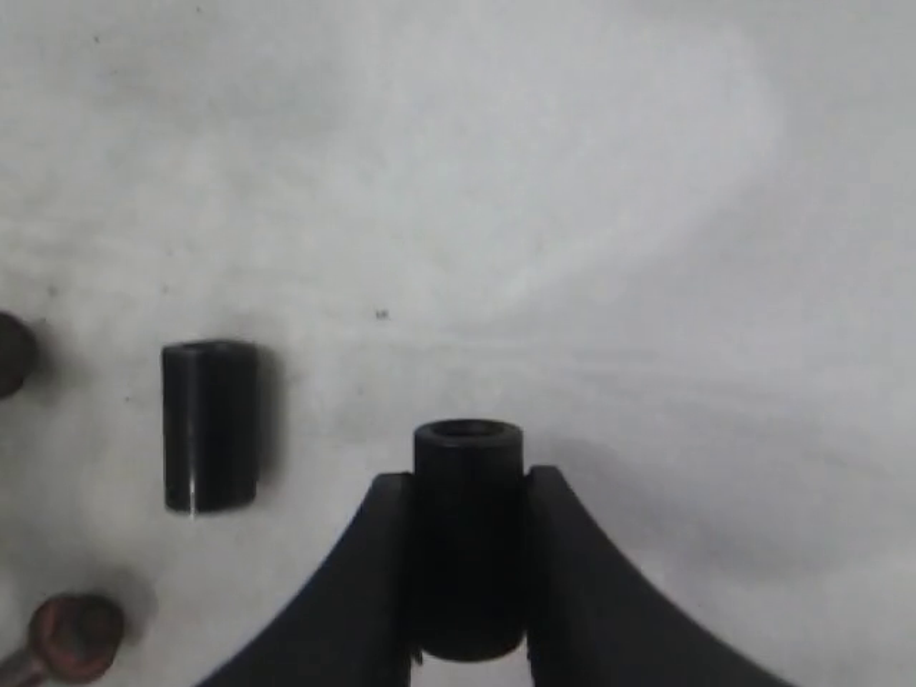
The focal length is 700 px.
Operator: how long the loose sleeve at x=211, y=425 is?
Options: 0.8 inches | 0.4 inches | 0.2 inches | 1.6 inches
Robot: 1.6 inches
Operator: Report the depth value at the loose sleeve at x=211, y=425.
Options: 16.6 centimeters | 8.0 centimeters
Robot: 16.6 centimeters
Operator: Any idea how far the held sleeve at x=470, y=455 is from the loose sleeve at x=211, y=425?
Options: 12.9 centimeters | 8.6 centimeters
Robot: 8.6 centimeters
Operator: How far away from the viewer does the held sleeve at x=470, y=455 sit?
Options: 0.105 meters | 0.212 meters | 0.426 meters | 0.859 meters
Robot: 0.105 meters
